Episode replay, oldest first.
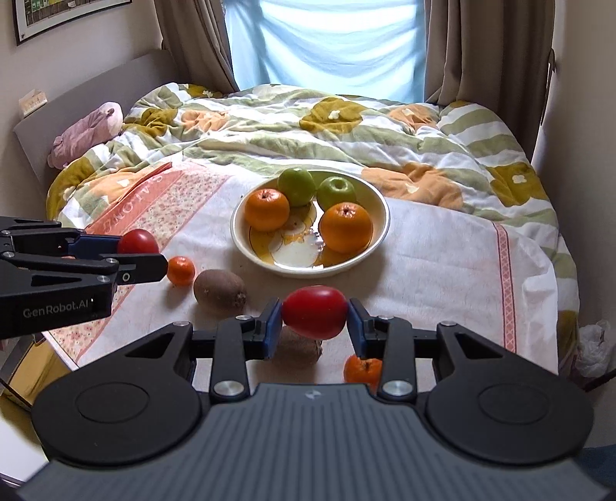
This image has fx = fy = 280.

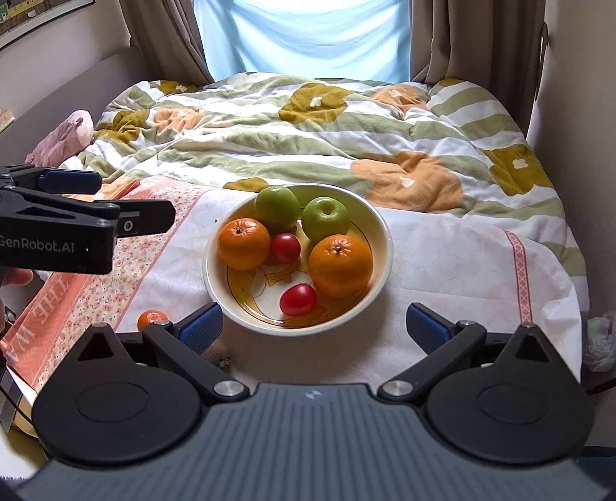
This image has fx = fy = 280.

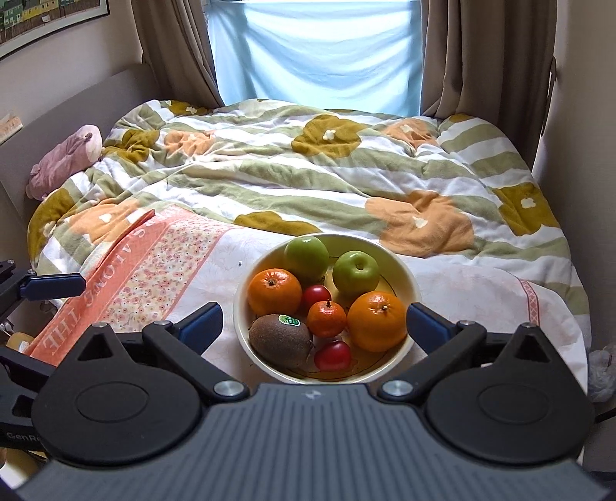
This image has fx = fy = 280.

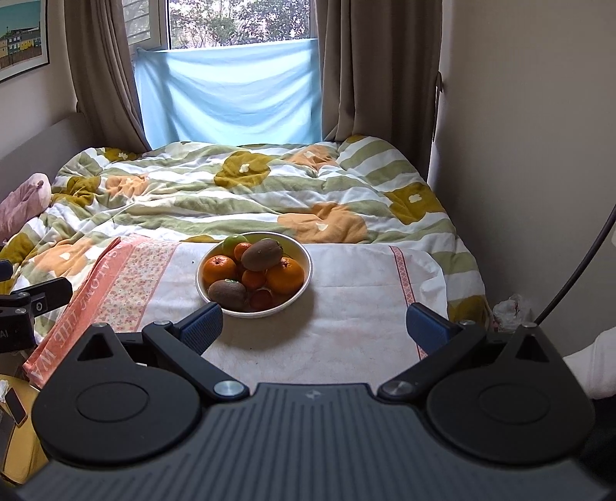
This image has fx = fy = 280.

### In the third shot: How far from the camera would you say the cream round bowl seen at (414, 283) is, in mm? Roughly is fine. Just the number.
302

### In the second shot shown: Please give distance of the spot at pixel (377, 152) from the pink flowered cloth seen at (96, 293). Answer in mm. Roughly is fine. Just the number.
720

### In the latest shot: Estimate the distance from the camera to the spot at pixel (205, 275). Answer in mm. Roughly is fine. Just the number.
460

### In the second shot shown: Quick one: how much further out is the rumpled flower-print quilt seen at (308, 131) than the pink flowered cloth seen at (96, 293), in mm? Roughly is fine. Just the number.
547

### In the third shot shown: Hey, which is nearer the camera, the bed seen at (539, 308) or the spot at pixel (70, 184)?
bed seen at (539, 308)

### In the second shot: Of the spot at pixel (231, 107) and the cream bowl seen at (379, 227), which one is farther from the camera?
spot at pixel (231, 107)

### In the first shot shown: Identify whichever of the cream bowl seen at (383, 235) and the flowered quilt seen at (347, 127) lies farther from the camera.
flowered quilt

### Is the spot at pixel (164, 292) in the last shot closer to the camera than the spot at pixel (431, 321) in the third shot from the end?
no

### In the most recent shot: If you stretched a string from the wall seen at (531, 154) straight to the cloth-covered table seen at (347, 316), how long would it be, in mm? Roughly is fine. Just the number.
771

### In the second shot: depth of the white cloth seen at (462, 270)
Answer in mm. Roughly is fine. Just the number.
294

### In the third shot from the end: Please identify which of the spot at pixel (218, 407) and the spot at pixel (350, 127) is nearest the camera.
spot at pixel (218, 407)

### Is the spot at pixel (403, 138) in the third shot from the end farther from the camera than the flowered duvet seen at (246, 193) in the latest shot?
no

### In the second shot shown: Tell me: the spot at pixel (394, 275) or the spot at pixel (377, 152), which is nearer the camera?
spot at pixel (394, 275)

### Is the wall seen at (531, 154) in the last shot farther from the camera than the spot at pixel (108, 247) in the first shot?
yes

